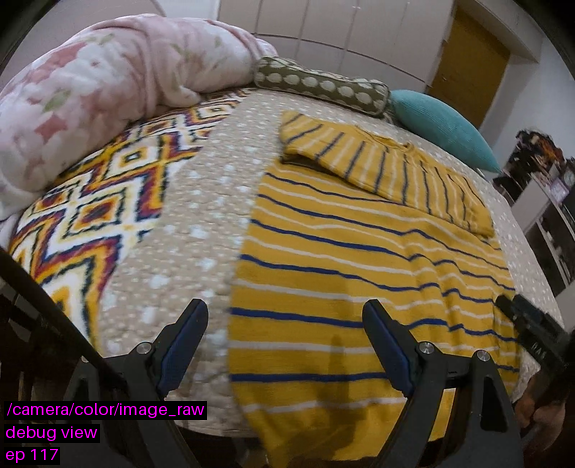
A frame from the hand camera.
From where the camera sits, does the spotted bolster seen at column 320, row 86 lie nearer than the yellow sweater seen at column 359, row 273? No
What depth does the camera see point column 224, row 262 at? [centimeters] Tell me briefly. Point column 224, row 262 sits about 17.0 centimeters away.
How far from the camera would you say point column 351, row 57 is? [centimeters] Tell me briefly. 144.5 centimeters, roughly.
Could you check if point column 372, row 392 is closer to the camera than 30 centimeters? Yes
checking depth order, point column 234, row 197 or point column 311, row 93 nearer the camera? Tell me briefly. That would be point column 234, row 197.
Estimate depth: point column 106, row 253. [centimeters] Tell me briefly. 15.4 centimeters.
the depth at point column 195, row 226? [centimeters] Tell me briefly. Roughly 18.9 centimeters from the viewpoint.
